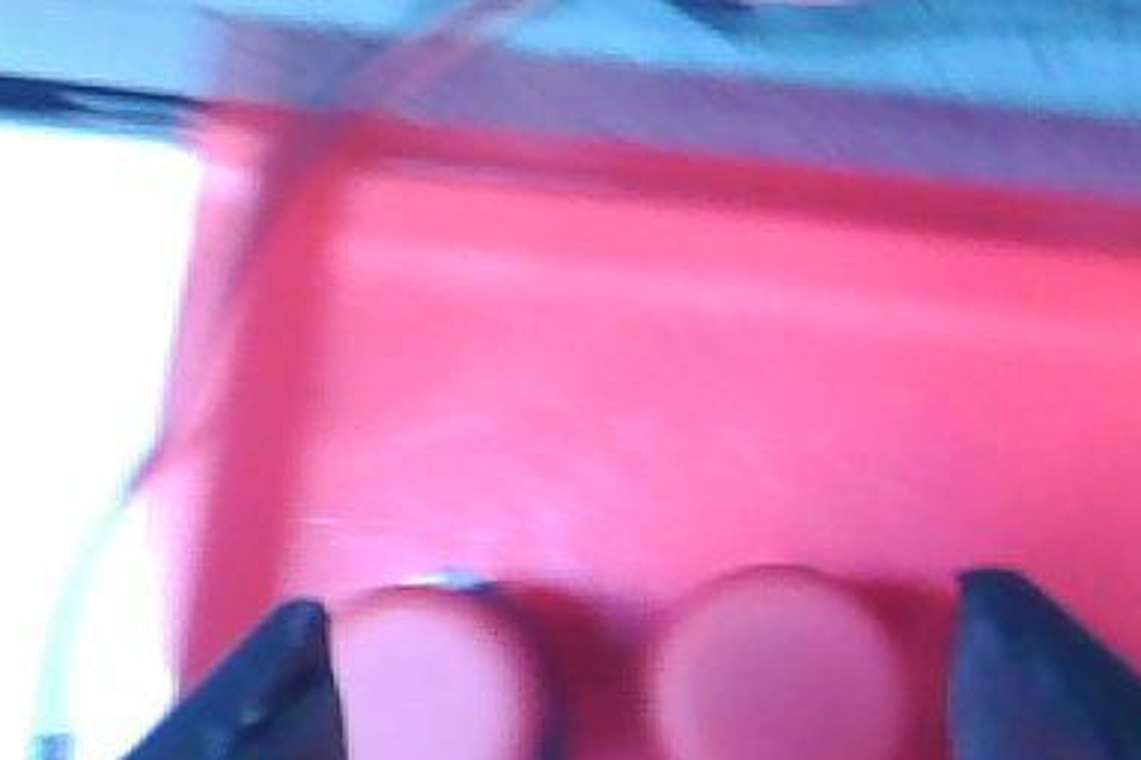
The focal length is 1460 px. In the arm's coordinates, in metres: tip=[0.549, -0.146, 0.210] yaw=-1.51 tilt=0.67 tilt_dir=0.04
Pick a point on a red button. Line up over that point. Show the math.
Red button: pixel (776, 678)
Spot straight below the gripper: (656, 736)
Error right in the image ≈ 0.018 m
Error up in the image ≈ 0.008 m
Image right, in the arm's axes = (cos(yaw), sin(yaw)) = (cos(-1.51), sin(-1.51)) = (0.061, -0.998)
Image up, in the arm's axes = (-sin(yaw), cos(yaw)) = (0.998, 0.061)
Move = error right × image right + error up × image up = 0.018 × (0.061, -0.998) + 0.008 × (0.998, 0.061) = (0.009, -0.017) m
Goal = tip + move = (0.549, -0.146) + (0.009, -0.017) = (0.558, -0.163) m
Distance to move = √(0.009² + (-0.017)²) = 0.019 m
Lined up before moving (within 0.02 m)? 0.019 < 0.02, so yes
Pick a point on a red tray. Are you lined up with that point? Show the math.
Red tray: pixel (597, 371)
Spot straight below the gripper: (656, 736)
Error right in the image ≈ -0.011 m
Error up in the image ≈ 0.074 m
Image right, in the arm's axes = (cos(yaw), sin(yaw)) = (cos(-1.51), sin(-1.51)) = (0.061, -0.998)
Image up, in the arm's axes = (-sin(yaw), cos(yaw)) = (0.998, 0.061)
Move = error right × image right + error up × image up = -0.011 × (0.061, -0.998) + 0.074 × (0.998, 0.061) = (0.073, 0.015) m
Goal = tip + move = (0.549, -0.146) + (0.073, 0.015) = (0.622, -0.131) m
Distance to move = √(0.073² + 0.015²) = 0.075 m
Lined up (within 0.02 m)? 0.075 ≥ 0.02, so no
